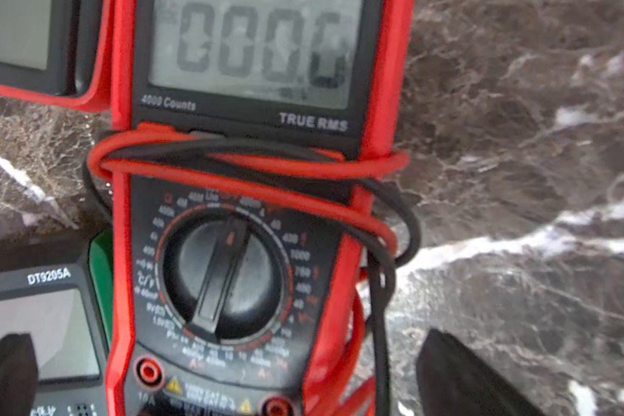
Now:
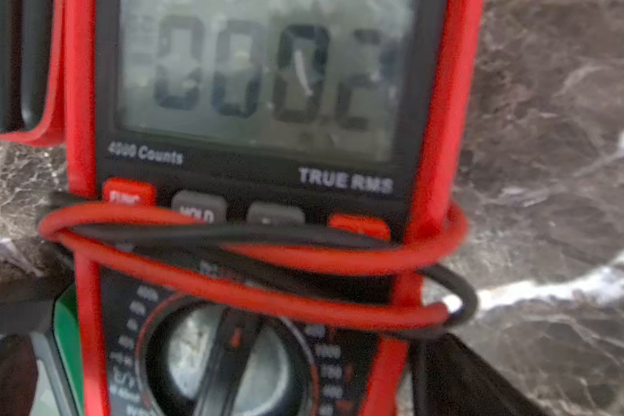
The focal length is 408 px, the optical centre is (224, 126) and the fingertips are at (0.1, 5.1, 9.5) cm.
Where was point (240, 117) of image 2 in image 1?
[239, 77]
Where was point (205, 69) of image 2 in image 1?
[214, 41]
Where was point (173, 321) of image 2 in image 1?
[183, 235]
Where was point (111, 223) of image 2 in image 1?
[143, 144]
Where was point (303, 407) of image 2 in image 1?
[282, 299]
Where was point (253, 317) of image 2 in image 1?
[243, 227]
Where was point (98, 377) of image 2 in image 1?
[126, 278]
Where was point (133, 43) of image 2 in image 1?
[162, 22]
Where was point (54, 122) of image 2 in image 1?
[100, 86]
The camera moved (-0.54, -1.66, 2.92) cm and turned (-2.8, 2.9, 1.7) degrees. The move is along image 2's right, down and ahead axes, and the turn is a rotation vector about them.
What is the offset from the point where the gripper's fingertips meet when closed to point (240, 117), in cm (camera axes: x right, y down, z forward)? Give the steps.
Same point in image 1: (239, 77)
Lens distortion: small
With the camera's turn undone = (239, 77) rotated by (2.8, -2.9, -1.7) degrees = (217, 57)
Shift in y = 57 - 117 = -60 px
Pixels from centre = 57 - 126 = -69 px
Depth = (focal length * move down - pixels from centre * move ahead) / shift = (408 * (-1.66) - (-69) * 2.92) / (-60) = (-677.28 - (-201.48)) / (-60) = -475.8 / (-60) = 7.9 cm
Right of the camera = (x - centre x) * depth / focal length = (240 - 224) * 7.9 / 408 = 0.3 cm
Down from the camera = (y - centre y) * depth / focal length = (117 - 126) * 7.9 / 408 = -0.2 cm
Offset = (right, down, depth) - fingertips = (0.3, -0.2, 7.9) - (0.1, 5.1, 9.5) = (0.2, -5.3, -1.6) cm
Between the fingers? no
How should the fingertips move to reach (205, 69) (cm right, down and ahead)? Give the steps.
Same point in image 1: (214, 41)
Lens distortion: small, but non-square pixels can throw off triangulation
Depth by eye ≈ 7.8 cm
Right of the camera = (x - centre x) * depth / focal length = (205 - 224) * 7.8 / 408 = -0.4 cm
Down from the camera = (y - centre y) * depth / focal length = (69 - 126) * 7.8 / 408 = -1.1 cm
Offset = (right, down, depth) - fingertips = (-0.4, -1.1, 7.8) - (0.1, 5.1, 9.5) = (-0.5, -6.2, -1.7) cm
Between the fingers? no
